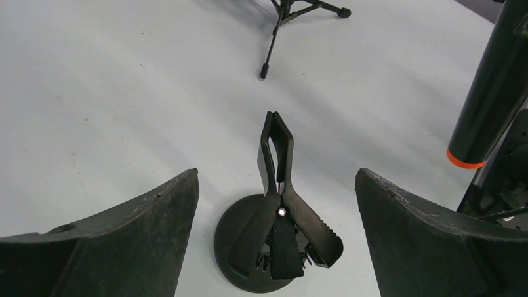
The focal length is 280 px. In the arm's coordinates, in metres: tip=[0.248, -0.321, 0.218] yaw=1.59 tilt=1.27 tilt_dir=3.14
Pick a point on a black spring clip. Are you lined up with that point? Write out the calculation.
Black spring clip: pixel (278, 205)
Going straight down, the gripper lands at: (277, 176)
Gap right in the picture ≈ 0.000 m
Gap up in the picture ≈ -0.017 m
Picture right, in the arm's axes = (cos(yaw), sin(yaw)) = (cos(1.59), sin(1.59)) = (-0.019, 1.000)
Picture up, in the arm's axes = (-sin(yaw), cos(yaw)) = (-1.000, -0.019)
Move = gap right × picture right + gap up × picture up = 0.000 × (-0.019, 1.000) + (-0.017) × (-1.000, -0.019) = (0.017, 0.000) m
Goal = tip + move = (0.248, -0.321) + (0.017, 0.000) = (0.265, -0.321) m
Length of the move = √(0.017² + 0.000²) = 0.017 m
Lined up (within 0.02 m)? 0.017 < 0.02, so yes
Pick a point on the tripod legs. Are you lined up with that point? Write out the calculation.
Tripod legs: pixel (282, 9)
Going straight down, the gripper lands at: (277, 176)
Gap right in the picture ≈ 0.019 m
Gap up in the picture ≈ 0.296 m
Picture right, in the arm's axes = (cos(yaw), sin(yaw)) = (cos(1.59), sin(1.59)) = (-0.019, 1.000)
Picture up, in the arm's axes = (-sin(yaw), cos(yaw)) = (-1.000, -0.019)
Move = gap right × picture right + gap up × picture up = 0.019 × (-0.019, 1.000) + 0.296 × (-1.000, -0.019) = (-0.296, 0.013) m
Goal = tip + move = (0.248, -0.321) + (-0.296, 0.013) = (-0.048, -0.308) m
Length of the move = √((-0.296)² + 0.013²) = 0.296 m
Lined up (within 0.02 m)? 0.296 ≥ 0.02, so no
